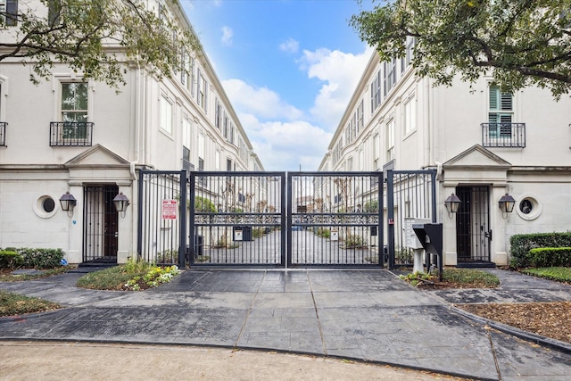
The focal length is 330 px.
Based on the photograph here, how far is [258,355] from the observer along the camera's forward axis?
13.2 ft

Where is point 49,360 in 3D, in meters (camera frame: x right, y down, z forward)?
(-2.84, 2.04, 3.92)

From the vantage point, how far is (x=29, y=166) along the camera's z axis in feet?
32.9

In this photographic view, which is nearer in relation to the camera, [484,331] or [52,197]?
[484,331]

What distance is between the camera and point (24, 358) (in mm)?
3975

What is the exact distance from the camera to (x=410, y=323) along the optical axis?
5.00m

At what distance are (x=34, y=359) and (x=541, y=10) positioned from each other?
12.0 metres

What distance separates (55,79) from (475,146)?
13.0 metres

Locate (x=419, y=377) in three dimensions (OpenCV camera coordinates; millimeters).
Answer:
(1446, 2017, 3506)

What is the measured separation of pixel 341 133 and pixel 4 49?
2401 cm

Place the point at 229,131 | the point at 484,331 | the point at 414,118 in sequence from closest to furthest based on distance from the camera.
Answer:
the point at 484,331 → the point at 414,118 → the point at 229,131

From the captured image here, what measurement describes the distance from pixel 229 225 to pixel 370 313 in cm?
495

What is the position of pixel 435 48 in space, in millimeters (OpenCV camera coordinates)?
(2731, -2577, 5914)

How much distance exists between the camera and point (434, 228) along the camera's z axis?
7320 mm

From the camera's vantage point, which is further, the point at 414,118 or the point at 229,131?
the point at 229,131

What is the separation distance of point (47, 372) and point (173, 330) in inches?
59.6

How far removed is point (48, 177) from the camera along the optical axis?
1012 cm

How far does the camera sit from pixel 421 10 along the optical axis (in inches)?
229

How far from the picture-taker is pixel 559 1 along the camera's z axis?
505 cm

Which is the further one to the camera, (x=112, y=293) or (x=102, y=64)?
(x=102, y=64)

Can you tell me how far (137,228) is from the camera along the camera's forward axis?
31.4 ft

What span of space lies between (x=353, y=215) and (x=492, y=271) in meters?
4.21

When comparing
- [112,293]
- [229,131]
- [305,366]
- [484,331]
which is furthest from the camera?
[229,131]
